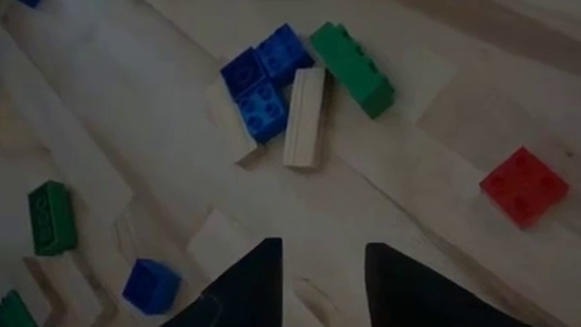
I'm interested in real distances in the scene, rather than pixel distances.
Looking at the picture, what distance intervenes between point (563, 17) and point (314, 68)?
0.513 ft

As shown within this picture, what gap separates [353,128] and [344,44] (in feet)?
0.188

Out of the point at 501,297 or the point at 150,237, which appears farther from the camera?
the point at 150,237

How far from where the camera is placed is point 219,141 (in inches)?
14.27

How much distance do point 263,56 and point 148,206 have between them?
0.531 feet

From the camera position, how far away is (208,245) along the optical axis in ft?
1.126

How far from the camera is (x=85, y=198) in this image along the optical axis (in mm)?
420

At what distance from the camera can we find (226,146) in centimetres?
35.9

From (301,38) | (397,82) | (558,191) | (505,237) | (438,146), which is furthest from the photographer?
(301,38)

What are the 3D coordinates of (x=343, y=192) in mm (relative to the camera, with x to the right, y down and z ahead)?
(36, 20, 304)

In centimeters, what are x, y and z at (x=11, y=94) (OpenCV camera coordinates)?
(-33.1, -8.1, 52.2)

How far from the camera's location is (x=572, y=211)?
0.240m

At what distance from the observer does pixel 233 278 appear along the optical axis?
0.081 m

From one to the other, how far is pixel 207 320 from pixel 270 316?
0.018 m

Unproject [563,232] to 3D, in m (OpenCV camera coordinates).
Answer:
(0.149, 0.038, 0.240)

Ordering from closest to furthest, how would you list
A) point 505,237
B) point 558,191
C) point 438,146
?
point 558,191 → point 505,237 → point 438,146

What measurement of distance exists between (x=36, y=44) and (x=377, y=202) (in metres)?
0.456

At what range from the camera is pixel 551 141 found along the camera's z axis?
25.3 cm

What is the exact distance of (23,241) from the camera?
44.8 cm

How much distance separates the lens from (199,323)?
6.4cm

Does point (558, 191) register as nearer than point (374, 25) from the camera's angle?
Yes

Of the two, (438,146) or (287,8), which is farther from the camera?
(287,8)

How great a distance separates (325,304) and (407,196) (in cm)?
8.8
